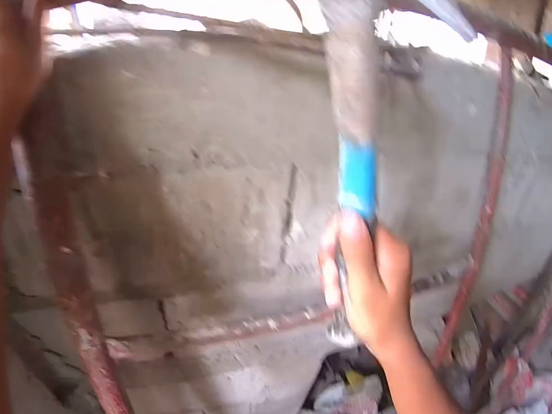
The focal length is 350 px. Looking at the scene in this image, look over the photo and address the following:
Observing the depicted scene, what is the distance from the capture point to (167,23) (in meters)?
0.291

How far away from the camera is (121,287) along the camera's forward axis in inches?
17.98

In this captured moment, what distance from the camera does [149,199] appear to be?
384mm

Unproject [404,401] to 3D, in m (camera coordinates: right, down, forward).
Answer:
(0.125, 0.174, 0.268)

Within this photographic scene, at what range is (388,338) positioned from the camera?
0.797 feet

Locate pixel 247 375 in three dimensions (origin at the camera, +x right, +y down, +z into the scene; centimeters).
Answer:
(-5.6, 38.0, 71.7)

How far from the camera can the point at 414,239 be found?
23.25 inches

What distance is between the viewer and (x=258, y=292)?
1.814ft

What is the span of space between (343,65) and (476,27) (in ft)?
1.095

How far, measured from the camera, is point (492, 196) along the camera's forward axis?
18.75 inches

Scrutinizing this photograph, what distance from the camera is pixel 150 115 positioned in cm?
32.8

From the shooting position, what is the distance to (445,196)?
21.60 inches

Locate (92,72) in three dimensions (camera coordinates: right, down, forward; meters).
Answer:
(-0.170, -0.133, 0.280)
